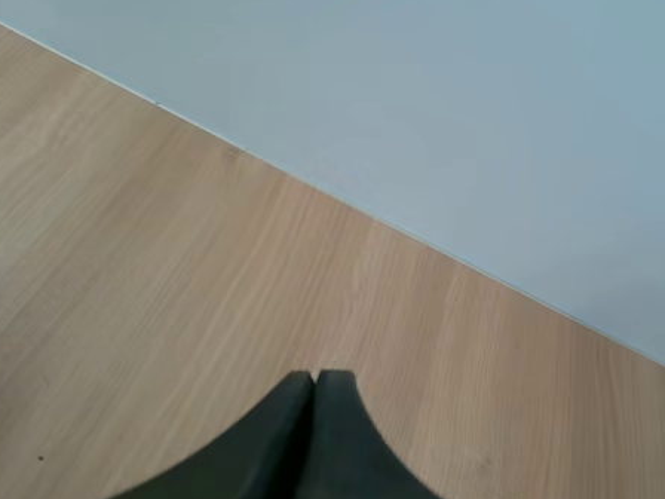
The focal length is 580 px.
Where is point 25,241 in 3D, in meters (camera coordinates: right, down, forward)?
(-0.197, -0.006, 0.388)

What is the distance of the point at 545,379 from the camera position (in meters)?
0.471

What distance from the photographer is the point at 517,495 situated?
0.407 meters

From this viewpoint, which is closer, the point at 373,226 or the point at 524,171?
the point at 524,171

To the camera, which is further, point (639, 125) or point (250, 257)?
point (250, 257)

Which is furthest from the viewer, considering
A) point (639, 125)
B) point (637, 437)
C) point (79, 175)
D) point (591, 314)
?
point (591, 314)

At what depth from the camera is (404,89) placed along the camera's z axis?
40.0 centimetres

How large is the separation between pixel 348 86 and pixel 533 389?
283 millimetres

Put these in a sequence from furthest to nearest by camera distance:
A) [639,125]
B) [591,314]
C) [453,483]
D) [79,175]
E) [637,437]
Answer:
[591,314]
[637,437]
[79,175]
[453,483]
[639,125]

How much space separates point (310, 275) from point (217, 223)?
81 millimetres

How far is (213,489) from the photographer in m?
0.068

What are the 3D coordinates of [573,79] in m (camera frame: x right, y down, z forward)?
(0.155, -0.110, 0.355)

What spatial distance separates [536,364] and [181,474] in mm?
452

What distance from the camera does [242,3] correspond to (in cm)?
39.1

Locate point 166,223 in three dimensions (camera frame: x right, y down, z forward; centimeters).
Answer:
(-11.9, -1.9, 43.1)

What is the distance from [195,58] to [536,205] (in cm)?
28.5

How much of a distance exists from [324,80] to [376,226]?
0.451 feet

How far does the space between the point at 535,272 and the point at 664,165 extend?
148 millimetres

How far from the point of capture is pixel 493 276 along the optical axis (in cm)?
51.1

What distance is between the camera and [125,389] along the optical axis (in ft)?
1.183

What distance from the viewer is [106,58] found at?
18.43 inches

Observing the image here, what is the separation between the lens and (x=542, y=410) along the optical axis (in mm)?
454

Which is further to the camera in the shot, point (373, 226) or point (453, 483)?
point (373, 226)
